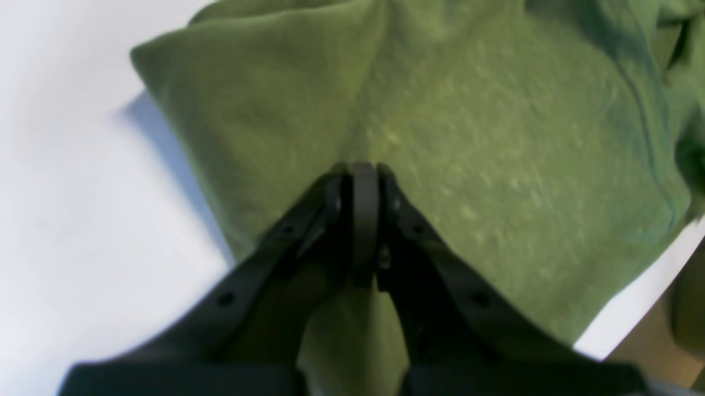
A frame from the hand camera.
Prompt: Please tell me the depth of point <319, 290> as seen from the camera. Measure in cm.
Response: 9.1 cm

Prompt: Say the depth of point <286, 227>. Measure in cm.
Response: 8.3 cm

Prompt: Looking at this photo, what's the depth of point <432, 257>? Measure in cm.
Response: 7.2 cm

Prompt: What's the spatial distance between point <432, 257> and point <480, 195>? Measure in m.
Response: 0.081 m

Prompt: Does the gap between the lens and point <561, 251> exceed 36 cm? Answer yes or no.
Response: No

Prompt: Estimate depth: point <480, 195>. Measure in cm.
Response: 14.0 cm

